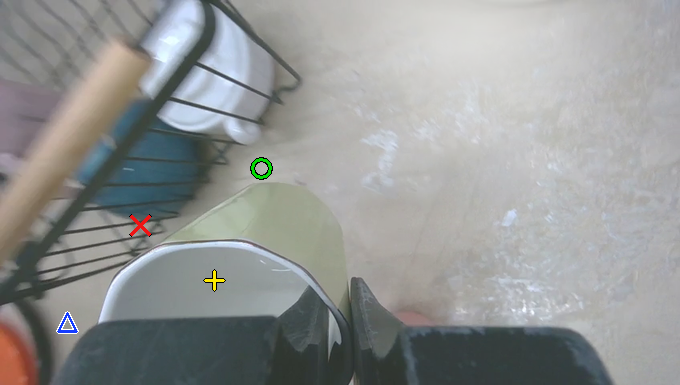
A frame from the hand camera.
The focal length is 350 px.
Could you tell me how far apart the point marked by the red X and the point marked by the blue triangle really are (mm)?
183 mm
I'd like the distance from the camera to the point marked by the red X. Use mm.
394 mm
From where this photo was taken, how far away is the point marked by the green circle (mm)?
349 mm
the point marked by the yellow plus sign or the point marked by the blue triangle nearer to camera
The point marked by the yellow plus sign
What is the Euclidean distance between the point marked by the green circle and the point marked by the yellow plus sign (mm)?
213 mm
